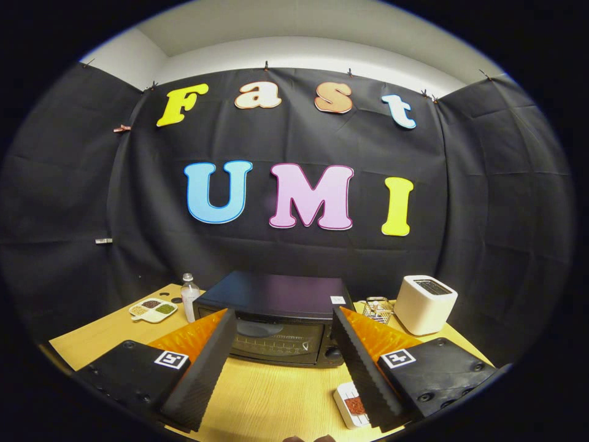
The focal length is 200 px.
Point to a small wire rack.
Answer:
(377, 308)

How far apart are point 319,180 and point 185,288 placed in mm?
675

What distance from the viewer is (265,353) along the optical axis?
31.6 cm

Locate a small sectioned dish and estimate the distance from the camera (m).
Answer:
(154, 310), 0.464 m

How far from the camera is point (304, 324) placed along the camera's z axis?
29.8 centimetres

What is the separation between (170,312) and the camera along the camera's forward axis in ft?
1.556

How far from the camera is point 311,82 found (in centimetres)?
81.5

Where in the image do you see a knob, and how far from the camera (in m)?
[333,352], 0.299 m

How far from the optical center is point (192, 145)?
79.7 cm

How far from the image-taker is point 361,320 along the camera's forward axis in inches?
4.41

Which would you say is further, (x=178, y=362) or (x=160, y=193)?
(x=160, y=193)

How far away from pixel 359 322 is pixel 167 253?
0.902 m

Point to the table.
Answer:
(260, 399)

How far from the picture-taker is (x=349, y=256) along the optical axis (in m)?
0.825

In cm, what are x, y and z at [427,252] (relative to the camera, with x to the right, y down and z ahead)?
(67.0, 17.2, 83.9)

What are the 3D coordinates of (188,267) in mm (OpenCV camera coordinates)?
(-473, 234, 785)

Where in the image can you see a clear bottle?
(189, 296)

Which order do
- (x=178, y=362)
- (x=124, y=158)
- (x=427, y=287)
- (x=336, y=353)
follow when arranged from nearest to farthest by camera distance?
1. (x=178, y=362)
2. (x=336, y=353)
3. (x=427, y=287)
4. (x=124, y=158)

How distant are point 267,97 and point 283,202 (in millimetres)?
616

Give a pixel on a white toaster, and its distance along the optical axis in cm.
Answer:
(424, 304), 41.3 cm

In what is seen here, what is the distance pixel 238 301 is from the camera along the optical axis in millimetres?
339

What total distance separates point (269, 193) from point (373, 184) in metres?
0.455

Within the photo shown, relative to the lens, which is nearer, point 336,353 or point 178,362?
point 178,362
